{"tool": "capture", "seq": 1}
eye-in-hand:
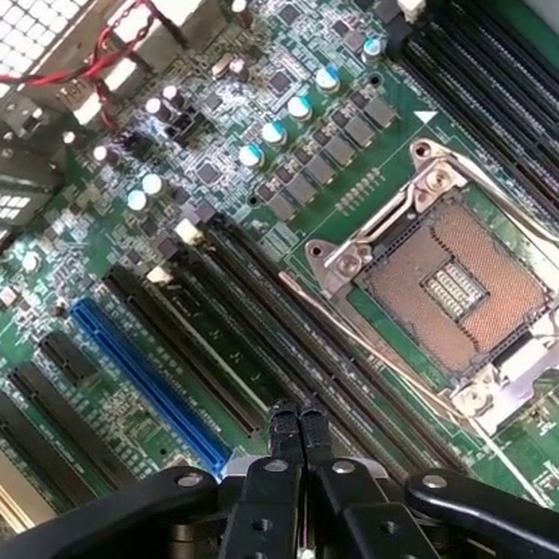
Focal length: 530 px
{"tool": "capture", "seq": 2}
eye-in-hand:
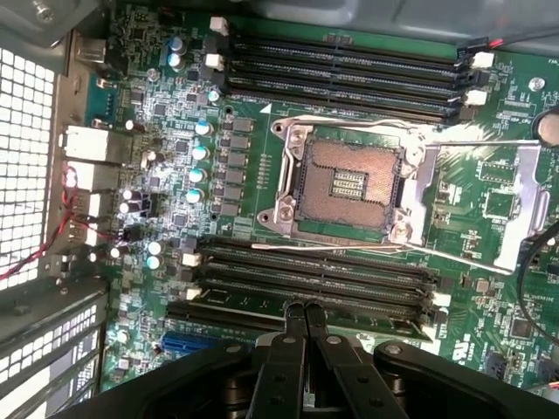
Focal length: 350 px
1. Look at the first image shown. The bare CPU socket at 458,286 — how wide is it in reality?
5.8 centimeters
